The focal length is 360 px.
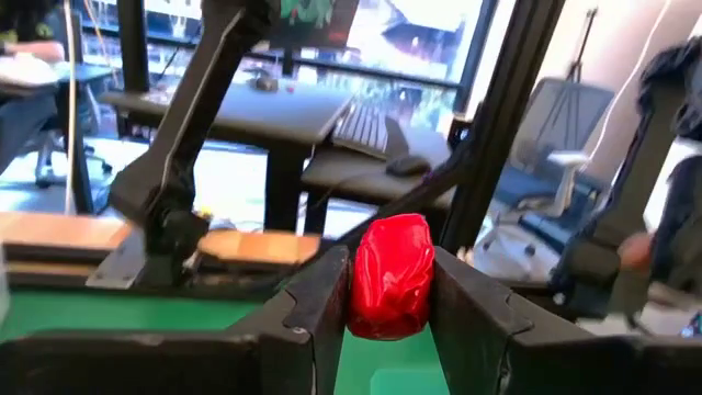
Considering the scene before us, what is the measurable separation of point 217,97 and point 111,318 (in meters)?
0.281

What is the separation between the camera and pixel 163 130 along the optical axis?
39.3cm

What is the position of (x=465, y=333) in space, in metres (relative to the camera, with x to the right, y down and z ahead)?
(0.024, 0.028, 0.075)

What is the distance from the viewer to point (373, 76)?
11.255ft

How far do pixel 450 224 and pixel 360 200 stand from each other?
287 mm

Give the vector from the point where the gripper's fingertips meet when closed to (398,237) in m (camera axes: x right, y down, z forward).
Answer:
(0.002, -0.009, -0.012)

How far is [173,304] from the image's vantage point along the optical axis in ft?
1.425

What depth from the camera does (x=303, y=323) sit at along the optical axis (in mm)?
62

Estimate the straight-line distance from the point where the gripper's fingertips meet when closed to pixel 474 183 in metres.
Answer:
0.329

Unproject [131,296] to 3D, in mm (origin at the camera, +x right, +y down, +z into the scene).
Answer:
(-274, 118, 432)

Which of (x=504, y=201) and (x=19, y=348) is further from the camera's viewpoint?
(x=504, y=201)

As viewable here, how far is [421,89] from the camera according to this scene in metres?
3.420

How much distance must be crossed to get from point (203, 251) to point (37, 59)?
1935 millimetres

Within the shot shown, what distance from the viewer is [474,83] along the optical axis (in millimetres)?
3249

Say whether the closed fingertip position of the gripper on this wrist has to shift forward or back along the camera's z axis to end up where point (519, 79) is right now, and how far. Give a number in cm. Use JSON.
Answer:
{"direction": "forward", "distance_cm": 25.0}

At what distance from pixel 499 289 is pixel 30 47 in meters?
2.637

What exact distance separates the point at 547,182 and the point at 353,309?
2093 millimetres

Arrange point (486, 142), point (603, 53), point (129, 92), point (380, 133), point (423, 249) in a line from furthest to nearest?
point (603, 53), point (380, 133), point (129, 92), point (486, 142), point (423, 249)

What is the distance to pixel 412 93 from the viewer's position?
3.441 metres

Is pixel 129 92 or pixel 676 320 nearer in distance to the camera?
pixel 129 92

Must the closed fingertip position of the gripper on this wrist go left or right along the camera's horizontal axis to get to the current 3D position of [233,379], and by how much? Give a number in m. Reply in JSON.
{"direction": "left", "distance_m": 0.023}

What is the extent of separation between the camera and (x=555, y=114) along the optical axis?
2011 millimetres

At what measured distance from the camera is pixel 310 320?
6.2 centimetres

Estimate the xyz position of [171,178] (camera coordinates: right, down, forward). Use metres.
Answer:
(-0.200, -0.025, 0.387)

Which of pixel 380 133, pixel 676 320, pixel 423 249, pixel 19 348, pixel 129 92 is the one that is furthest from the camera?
pixel 676 320

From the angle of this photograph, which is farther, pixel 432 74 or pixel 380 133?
pixel 432 74

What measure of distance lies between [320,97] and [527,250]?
5.647ft
